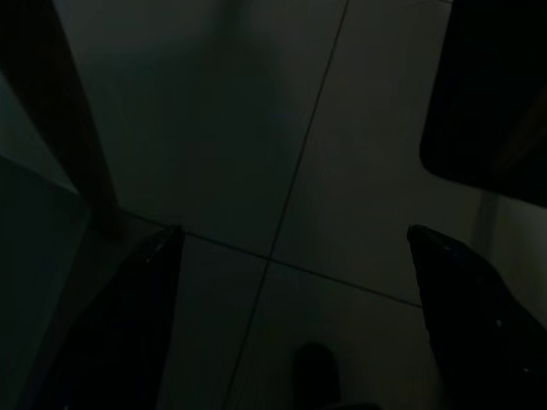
The floor tiles at [294, 236] and the spot at pixel [273, 314] are 128 mm apart.
The estimated depth of the floor tiles at [294, 236] from the camera is 678 mm.
As the crow flies, the spot at pixel [259, 243] to the spot at pixel [535, 326] is 605 mm.
The spot at pixel [535, 326] has a depth from the camera of 72 mm.
